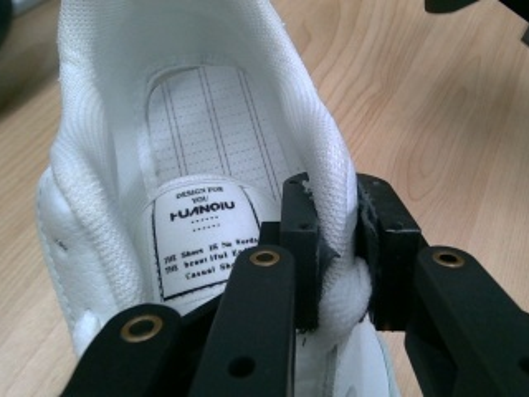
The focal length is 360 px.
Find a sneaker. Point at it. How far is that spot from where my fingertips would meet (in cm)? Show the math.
Where the fingertips would meet: at (328, 222), depth ≈ 11.4 cm
Sneaker: at (195, 119), depth ≈ 15.3 cm
Ahead = object depth - fingertip depth = 15.3 - 11.4 = 3.9 cm
Right of the fingertips ≈ -5.3 cm
Down from the fingertips ≈ -4.1 cm
Total distance = √(ahead² + right² + down²) = √(3.9² + (-5.3)² + (-4.1)²) = 7.8 cm
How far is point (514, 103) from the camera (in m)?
0.30
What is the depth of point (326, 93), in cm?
24.2
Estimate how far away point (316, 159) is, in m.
0.09
